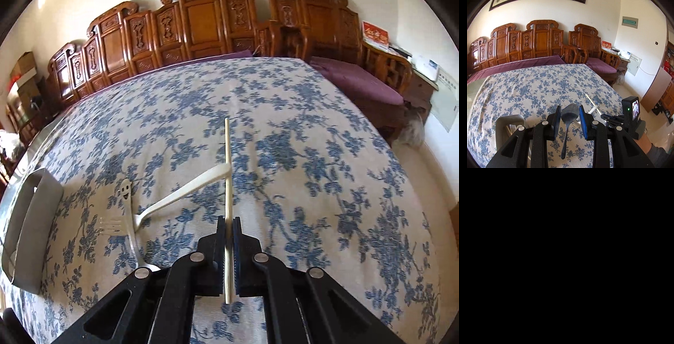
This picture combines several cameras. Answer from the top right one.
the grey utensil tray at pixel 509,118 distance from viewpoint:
20.8 cm
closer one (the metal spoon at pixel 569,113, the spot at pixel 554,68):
the metal spoon at pixel 569,113
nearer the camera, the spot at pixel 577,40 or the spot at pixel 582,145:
the spot at pixel 582,145
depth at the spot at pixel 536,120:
26.9 cm
